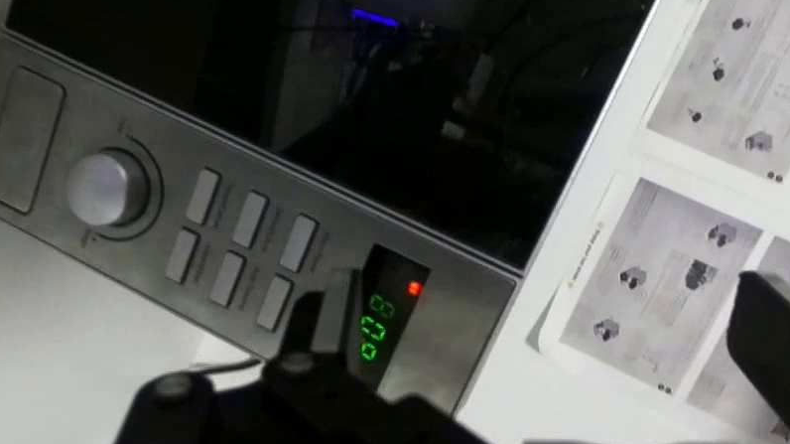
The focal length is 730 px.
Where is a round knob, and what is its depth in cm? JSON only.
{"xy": [107, 182], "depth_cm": 28.5}
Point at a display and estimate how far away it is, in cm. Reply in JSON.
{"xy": [394, 276], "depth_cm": 26.8}
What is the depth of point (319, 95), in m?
0.267
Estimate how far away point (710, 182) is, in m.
0.604
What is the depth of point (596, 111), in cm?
24.0
